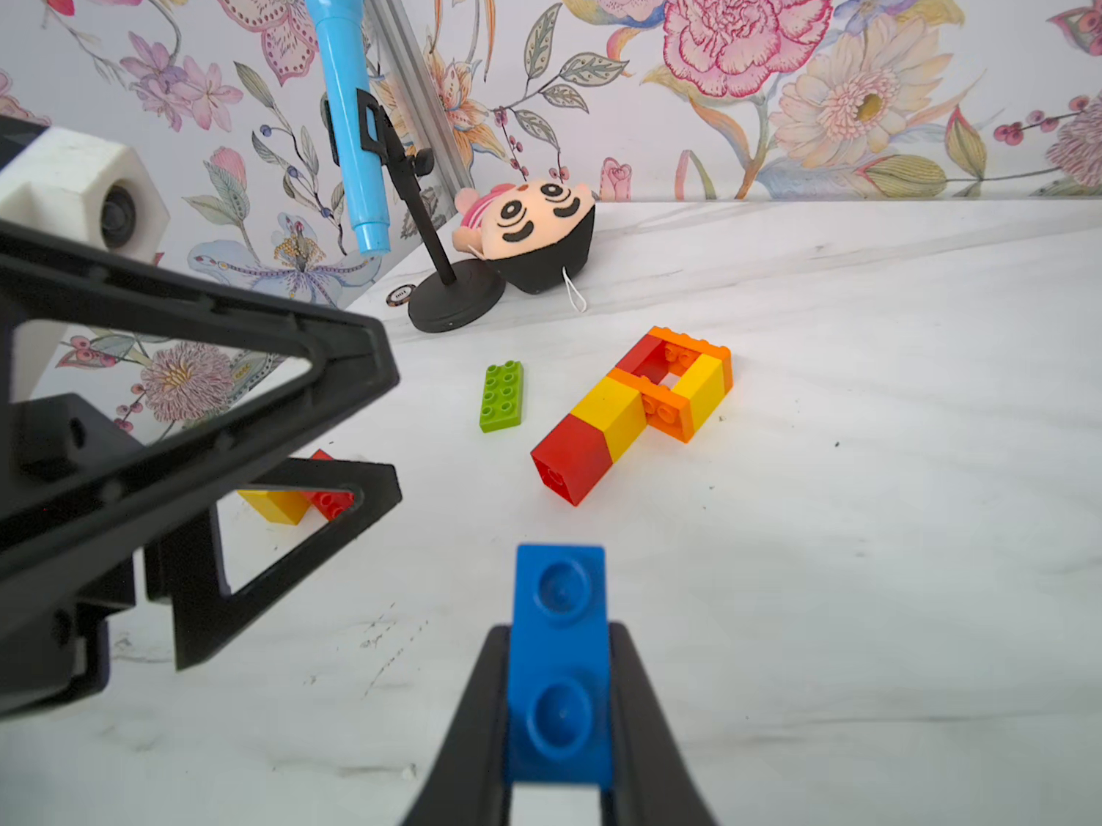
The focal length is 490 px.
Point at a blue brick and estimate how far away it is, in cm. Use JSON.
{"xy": [559, 651], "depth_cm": 7.8}
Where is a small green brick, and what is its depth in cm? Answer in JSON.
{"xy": [500, 413], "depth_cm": 39.1}
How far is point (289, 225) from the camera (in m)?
0.632
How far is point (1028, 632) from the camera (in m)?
0.209
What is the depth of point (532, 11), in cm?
55.9
